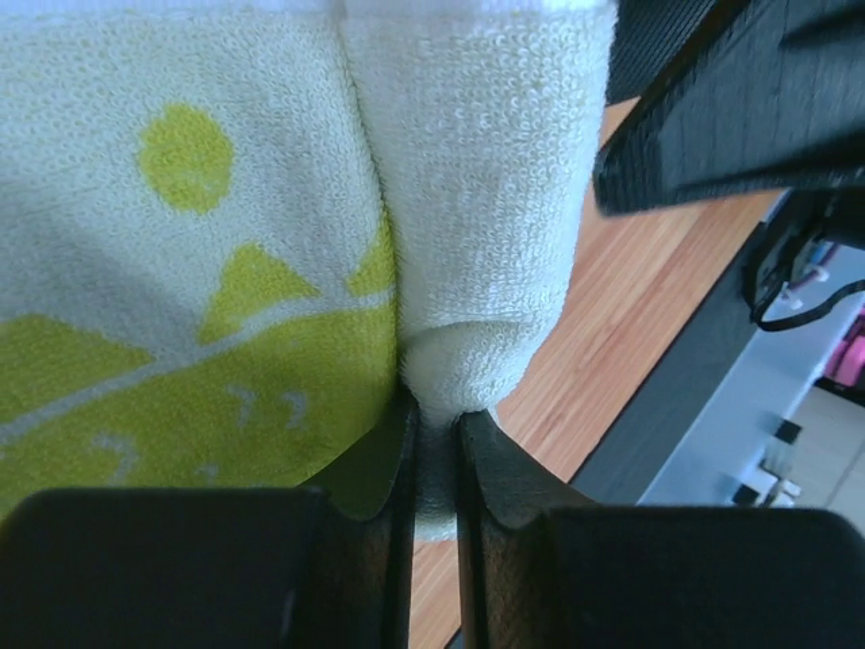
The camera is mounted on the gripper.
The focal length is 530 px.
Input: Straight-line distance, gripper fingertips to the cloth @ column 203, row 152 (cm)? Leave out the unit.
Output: 8.9
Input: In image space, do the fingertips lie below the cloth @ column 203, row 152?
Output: yes
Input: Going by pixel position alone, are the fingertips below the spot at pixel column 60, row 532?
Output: no
